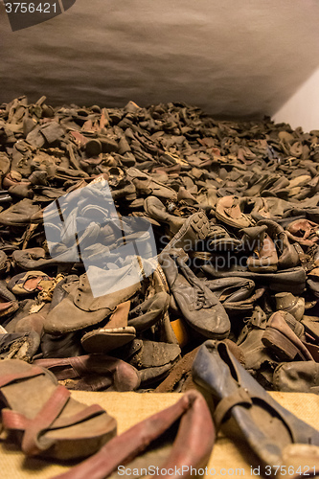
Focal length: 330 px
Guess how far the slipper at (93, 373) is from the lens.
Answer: 69.3 centimetres
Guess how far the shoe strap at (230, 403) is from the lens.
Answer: 50.1 centimetres
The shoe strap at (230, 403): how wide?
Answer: 1.9 centimetres
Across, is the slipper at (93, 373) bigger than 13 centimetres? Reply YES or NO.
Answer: NO
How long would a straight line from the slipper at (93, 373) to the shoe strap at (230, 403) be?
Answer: 31.5 centimetres
